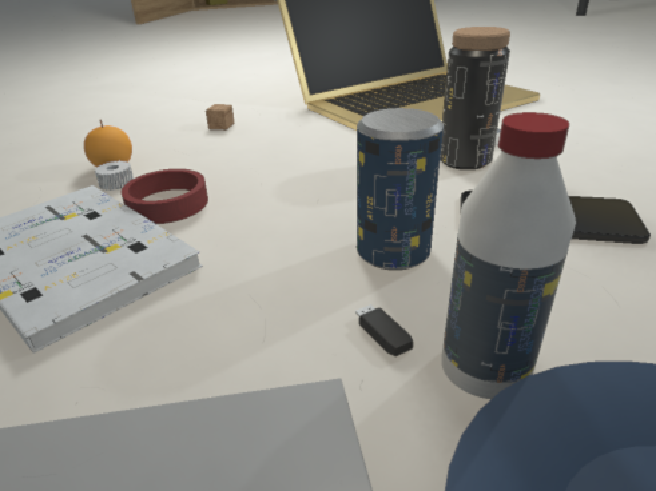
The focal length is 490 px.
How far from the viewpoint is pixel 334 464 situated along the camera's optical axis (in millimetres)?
229

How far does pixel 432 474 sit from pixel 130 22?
2.101 metres

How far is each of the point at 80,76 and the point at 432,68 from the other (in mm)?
792

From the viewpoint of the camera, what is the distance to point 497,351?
11.25 inches

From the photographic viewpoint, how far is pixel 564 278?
0.411 meters

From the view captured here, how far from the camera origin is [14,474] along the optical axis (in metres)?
0.226

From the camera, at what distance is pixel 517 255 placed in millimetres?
251

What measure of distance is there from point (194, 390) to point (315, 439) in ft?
0.366

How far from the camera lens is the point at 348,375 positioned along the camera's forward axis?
0.325 m

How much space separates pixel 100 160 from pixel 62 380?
0.364 meters

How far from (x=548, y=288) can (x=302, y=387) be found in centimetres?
14.1

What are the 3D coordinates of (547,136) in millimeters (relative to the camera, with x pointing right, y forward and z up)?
(100, 232, 50)

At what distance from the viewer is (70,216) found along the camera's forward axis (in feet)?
1.629

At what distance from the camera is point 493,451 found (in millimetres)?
261

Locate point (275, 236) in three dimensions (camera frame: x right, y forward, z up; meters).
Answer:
(-0.051, 0.481, 0.008)

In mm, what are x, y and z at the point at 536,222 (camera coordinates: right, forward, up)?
(101, 245, 11)

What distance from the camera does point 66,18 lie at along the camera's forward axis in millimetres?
2140
